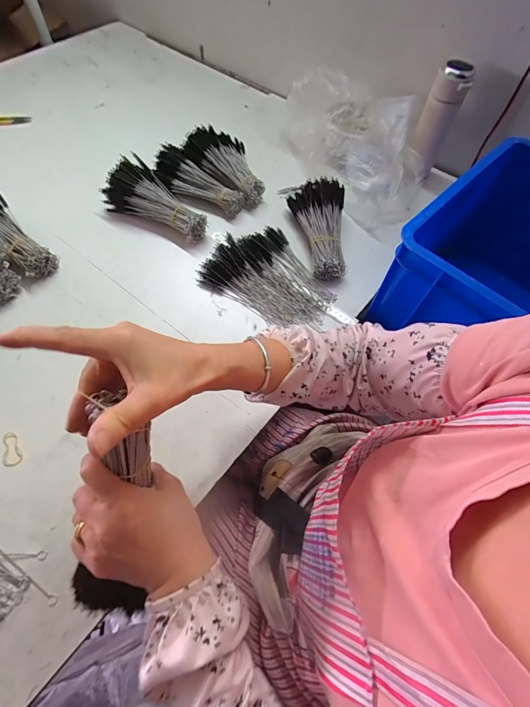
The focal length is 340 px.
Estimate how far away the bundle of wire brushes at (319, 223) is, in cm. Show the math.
Edges: (320, 177), (321, 280)
True size ~ 19.5 cm
Size in pixels = sqrt((321 - 320)**2 + (280 - 177)**2) = 103 px
Depth = focal length * true size / size in pixels = 340 * 19.5 / 103 = 64.4 cm
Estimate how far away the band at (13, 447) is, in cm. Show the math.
Edges: (12, 432), (12, 467)
True size ~ 4.7 cm
Size in pixels = 467 - 432 = 35 px
Depth = focal length * true size / size in pixels = 340 * 4.7 / 35 = 45.7 cm
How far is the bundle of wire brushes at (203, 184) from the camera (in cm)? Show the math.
Edges: (157, 154), (236, 216)
True size ~ 20.8 cm
Size in pixels = sqrt((236 - 157)**2 + (216 - 154)**2) = 100 px
Depth = focal length * true size / size in pixels = 340 * 20.8 / 100 = 70.7 cm
